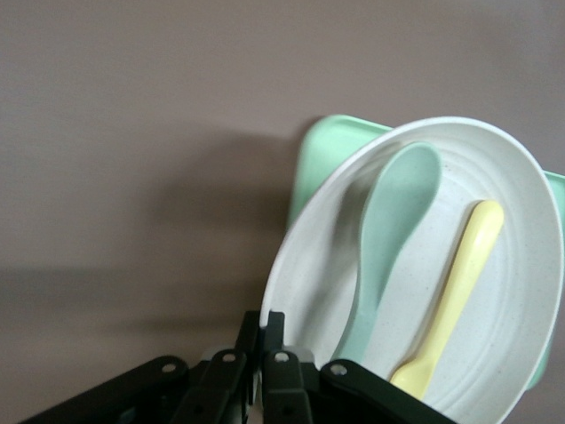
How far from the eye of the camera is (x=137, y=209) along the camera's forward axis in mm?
233

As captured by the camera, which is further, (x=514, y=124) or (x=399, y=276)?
(x=514, y=124)

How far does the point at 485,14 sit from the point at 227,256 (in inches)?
13.16

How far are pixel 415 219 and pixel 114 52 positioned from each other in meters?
0.211

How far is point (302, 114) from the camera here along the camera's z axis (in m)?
0.271

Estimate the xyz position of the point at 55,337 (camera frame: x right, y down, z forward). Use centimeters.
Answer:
(-14.8, 8.2, 22.3)

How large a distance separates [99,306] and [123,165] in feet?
0.315

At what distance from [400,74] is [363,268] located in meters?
0.193

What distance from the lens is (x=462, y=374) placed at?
0.228 metres

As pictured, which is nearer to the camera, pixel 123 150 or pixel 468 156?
pixel 468 156

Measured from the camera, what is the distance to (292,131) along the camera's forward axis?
0.883 ft

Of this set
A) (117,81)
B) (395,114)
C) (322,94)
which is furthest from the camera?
(395,114)

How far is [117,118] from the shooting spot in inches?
8.74

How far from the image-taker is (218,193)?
0.253 metres

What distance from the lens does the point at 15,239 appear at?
0.685 ft

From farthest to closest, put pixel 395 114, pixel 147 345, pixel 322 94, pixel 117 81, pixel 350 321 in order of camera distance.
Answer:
1. pixel 395 114
2. pixel 322 94
3. pixel 147 345
4. pixel 117 81
5. pixel 350 321

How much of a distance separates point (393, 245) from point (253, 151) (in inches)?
4.86

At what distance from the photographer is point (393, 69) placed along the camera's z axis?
29.8 centimetres

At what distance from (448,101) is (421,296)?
202 millimetres

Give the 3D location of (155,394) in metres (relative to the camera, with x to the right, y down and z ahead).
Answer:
(-0.038, 0.055, 0.102)

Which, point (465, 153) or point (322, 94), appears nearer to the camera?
point (465, 153)

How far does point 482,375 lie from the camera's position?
0.225 metres

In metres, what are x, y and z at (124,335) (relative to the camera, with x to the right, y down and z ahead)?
(-0.110, 0.086, 0.239)
